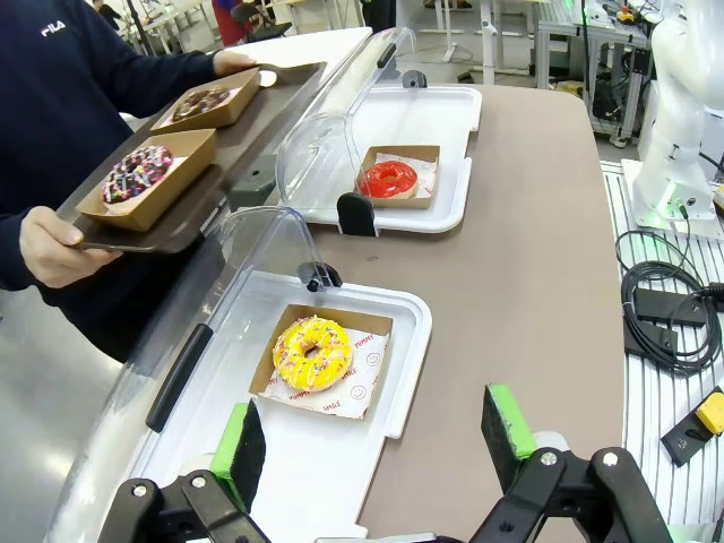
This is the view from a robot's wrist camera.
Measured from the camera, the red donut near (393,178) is 65.1 cm away.
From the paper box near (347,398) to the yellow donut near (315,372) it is 4.8 cm.
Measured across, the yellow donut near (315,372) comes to 9.0 cm.
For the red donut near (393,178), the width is 8.0 cm.
